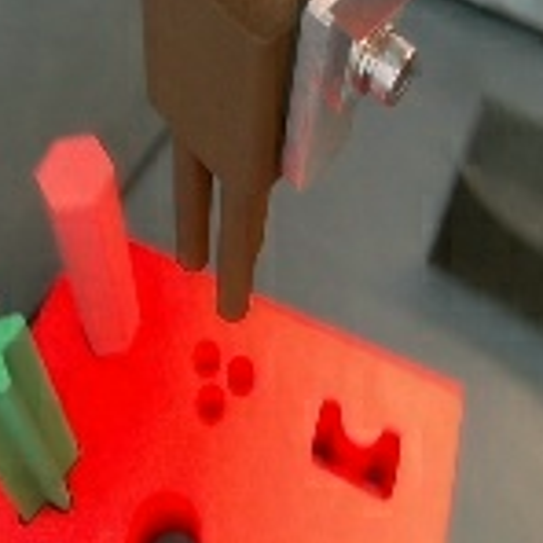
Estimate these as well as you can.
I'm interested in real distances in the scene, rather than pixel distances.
the spot at pixel x=122, y=254 ↔ the spot at pixel x=42, y=445 distance - 0.075m.
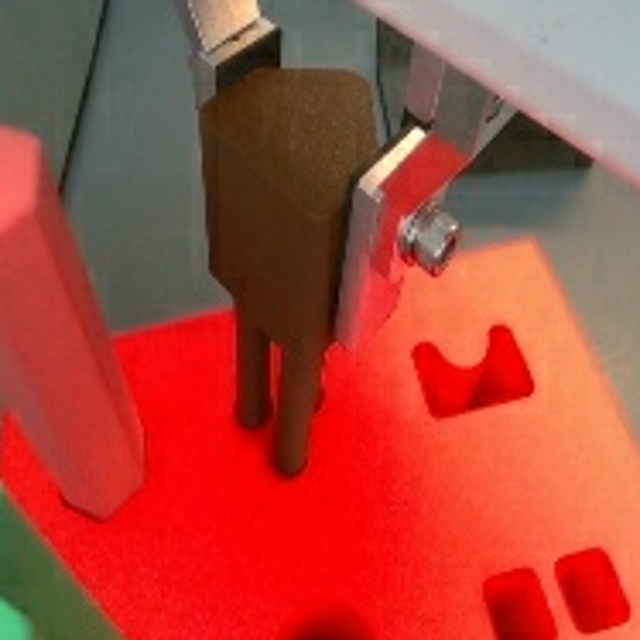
the spot at pixel x=285, y=152 ↔ the spot at pixel x=347, y=326 distance - 0.036m.
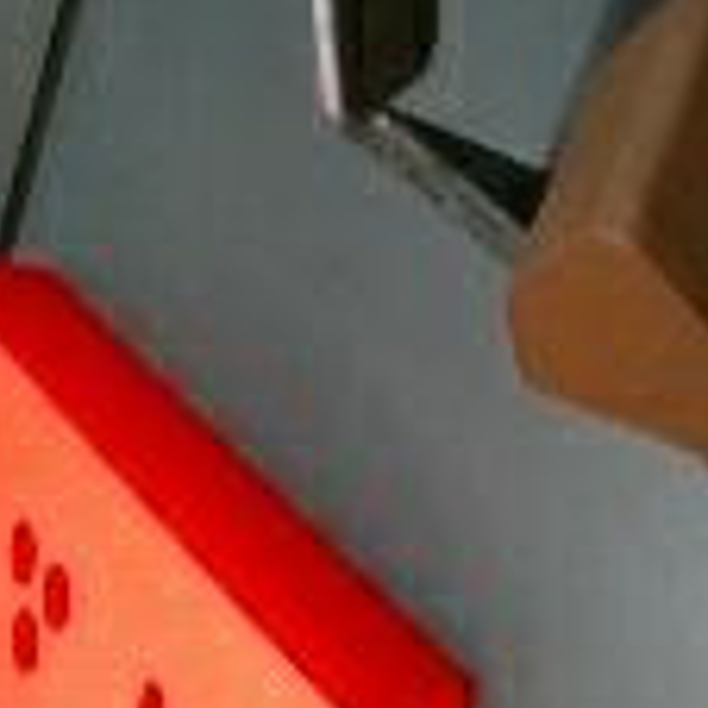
the spot at pixel x=140, y=635 ↔ the spot at pixel x=310, y=673 distance - 0.061m.
